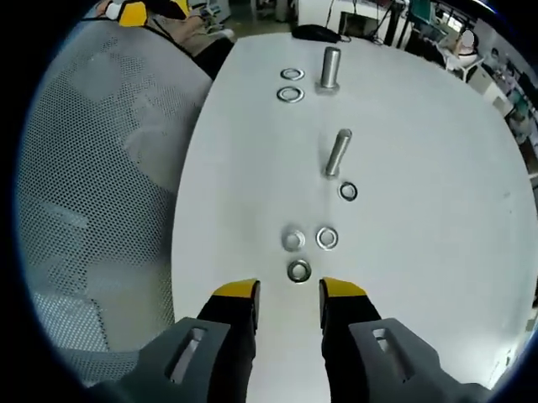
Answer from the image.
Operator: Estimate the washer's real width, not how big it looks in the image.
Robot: 1.9 cm
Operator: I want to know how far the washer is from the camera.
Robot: 13.8 cm
